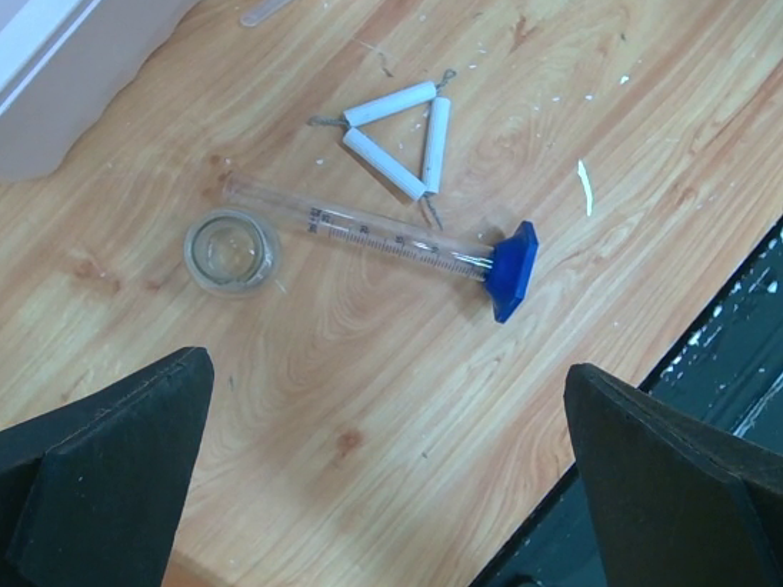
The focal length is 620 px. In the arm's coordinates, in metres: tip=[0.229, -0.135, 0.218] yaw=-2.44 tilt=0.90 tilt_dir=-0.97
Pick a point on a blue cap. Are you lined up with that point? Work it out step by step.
Blue cap: at (513, 256)
Where the gripper would land if lowered vertically: (342, 328)
Error right in the picture ~ 0.087 m
Error up in the picture ~ 0.041 m
Picture right, in the arm's axes = (cos(yaw), sin(yaw)) = (cos(-2.44), sin(-2.44)) = (-0.764, -0.645)
Picture up, in the arm's axes = (-sin(yaw), cos(yaw)) = (0.645, -0.764)
Move = error right * picture right + error up * picture up = 0.087 * (-0.764, -0.645) + 0.041 * (0.645, -0.764) = (-0.040, -0.087) m
Goal = tip + move = (0.229, -0.135) + (-0.040, -0.087) = (0.189, -0.222) m
Distance to move = sqrt((-0.040)**2 + (-0.087)**2) = 0.096 m
Lined up (within 0.02 m)? 0.096 >= 0.02, so no
